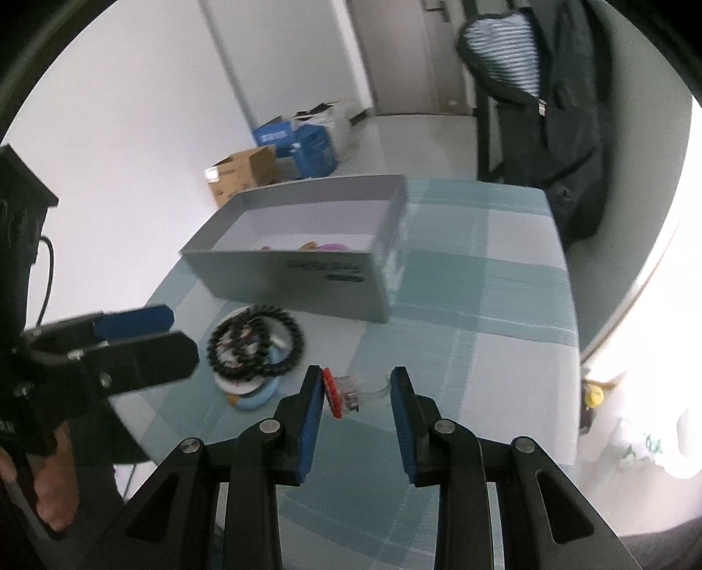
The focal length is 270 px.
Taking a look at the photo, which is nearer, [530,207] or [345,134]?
[530,207]

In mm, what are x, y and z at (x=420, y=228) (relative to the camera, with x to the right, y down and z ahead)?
(57, -71, 241)

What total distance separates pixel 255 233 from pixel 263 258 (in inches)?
5.61

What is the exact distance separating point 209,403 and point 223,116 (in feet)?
4.20

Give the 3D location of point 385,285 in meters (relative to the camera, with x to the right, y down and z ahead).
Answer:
(0.016, -0.012, 0.166)

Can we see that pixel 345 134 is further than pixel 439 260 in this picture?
Yes

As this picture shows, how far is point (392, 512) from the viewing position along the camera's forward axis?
107mm

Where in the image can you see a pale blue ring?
(259, 393)

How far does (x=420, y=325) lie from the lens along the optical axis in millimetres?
176

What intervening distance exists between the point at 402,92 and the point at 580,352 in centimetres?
240.4

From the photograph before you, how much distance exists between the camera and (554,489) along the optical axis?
4.4 centimetres

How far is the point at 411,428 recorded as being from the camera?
0.08 m

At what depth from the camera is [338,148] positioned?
52.57 inches

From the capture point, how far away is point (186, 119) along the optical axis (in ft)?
2.45

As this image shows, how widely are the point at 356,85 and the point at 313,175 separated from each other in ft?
4.55

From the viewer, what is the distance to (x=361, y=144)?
156.7 cm

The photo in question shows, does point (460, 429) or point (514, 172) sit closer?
point (460, 429)

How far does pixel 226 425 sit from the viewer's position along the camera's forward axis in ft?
0.52
